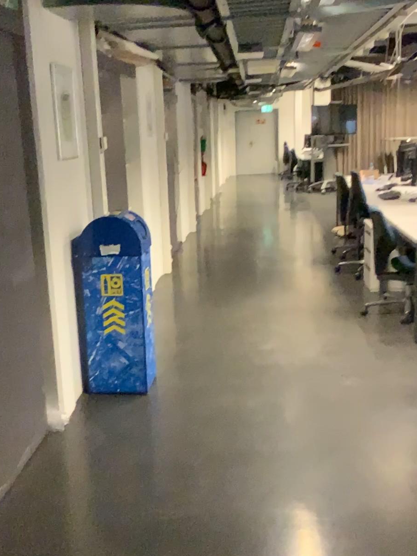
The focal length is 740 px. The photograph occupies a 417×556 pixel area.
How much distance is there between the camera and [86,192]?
4654 millimetres

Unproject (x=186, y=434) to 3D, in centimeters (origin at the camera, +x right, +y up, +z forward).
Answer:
(-12, -81, 378)

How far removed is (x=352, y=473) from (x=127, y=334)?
5.34ft

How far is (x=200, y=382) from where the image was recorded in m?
4.52

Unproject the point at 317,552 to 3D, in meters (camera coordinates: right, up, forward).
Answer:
(0.40, -1.01, 2.72)

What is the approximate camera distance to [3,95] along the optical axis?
10.9ft

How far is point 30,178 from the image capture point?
12.2ft

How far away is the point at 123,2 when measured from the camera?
13.1ft

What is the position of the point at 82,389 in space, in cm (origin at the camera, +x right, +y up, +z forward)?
(-77, -68, 444)

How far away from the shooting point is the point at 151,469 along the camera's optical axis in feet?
11.2

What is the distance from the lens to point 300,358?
16.2ft

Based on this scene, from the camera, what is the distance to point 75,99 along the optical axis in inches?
178

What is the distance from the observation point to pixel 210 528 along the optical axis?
2.89 metres
